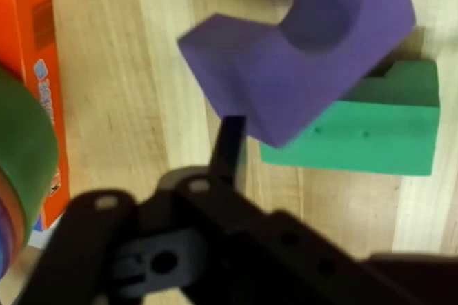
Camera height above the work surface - 20.4 cm.
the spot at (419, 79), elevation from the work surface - 1.8 cm.
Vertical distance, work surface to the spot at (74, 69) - 0.0 cm.
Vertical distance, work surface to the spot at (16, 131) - 5.4 cm.
